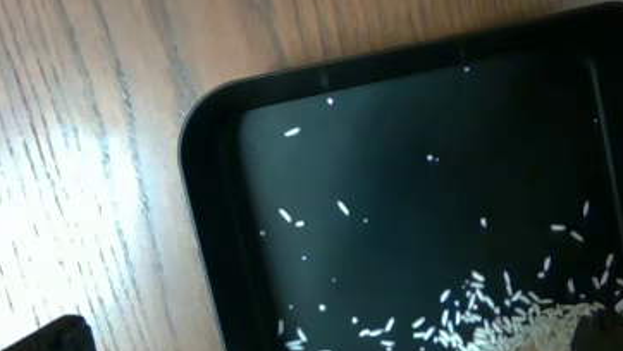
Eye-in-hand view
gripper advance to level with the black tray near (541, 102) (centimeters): 15.8
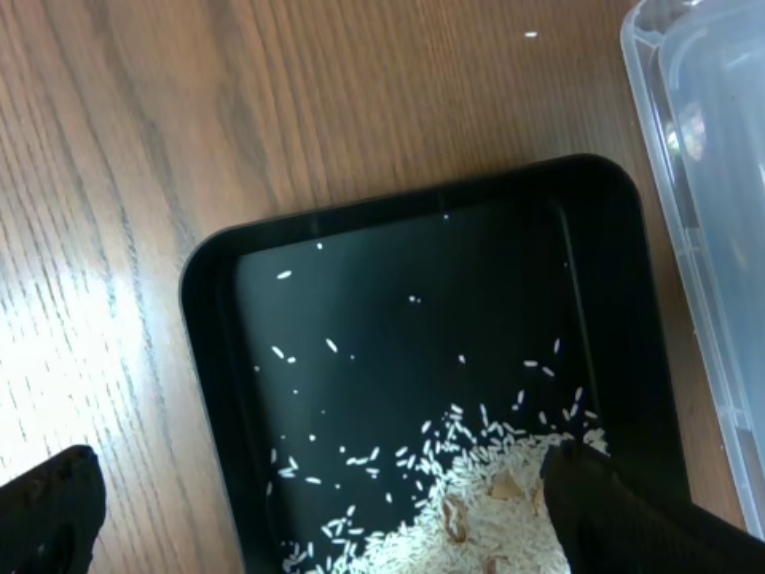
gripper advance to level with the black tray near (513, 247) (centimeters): 15.8
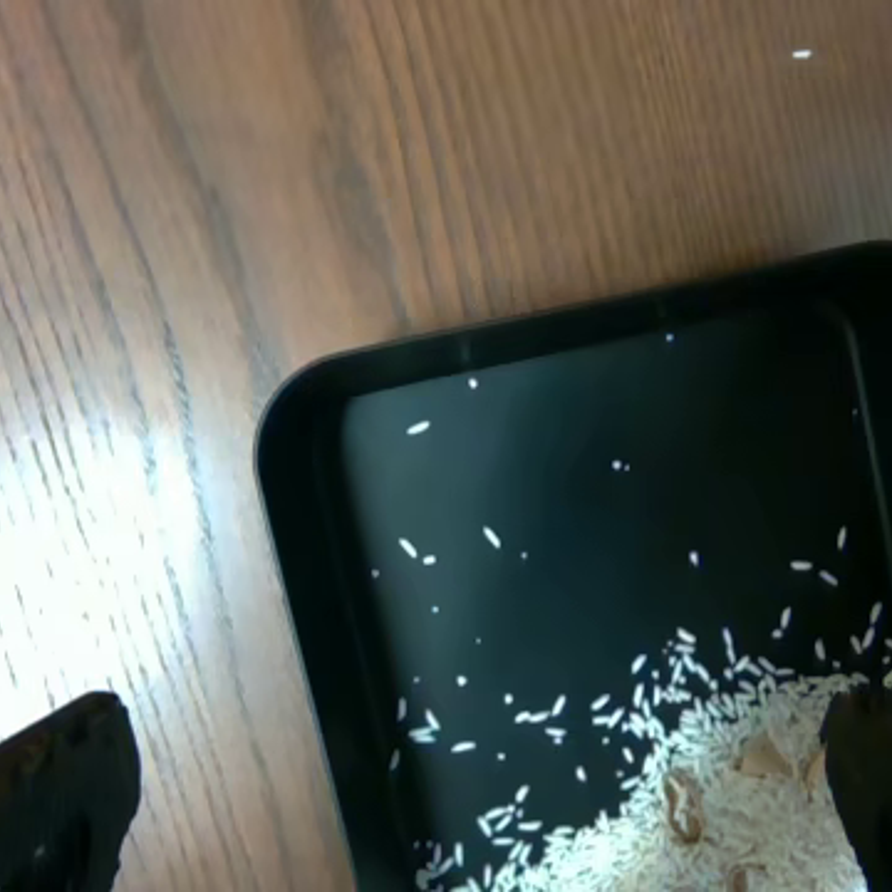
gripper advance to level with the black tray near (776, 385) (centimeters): 15.8
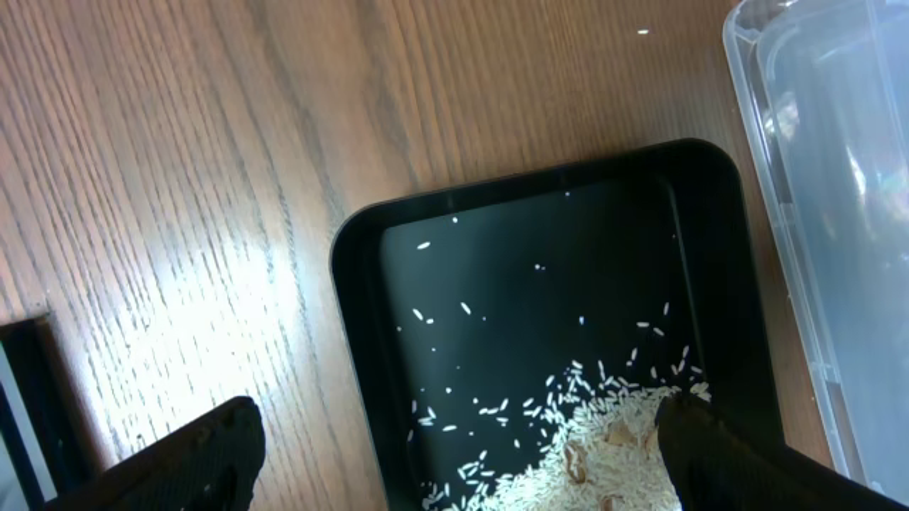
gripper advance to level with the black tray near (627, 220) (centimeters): 15.5
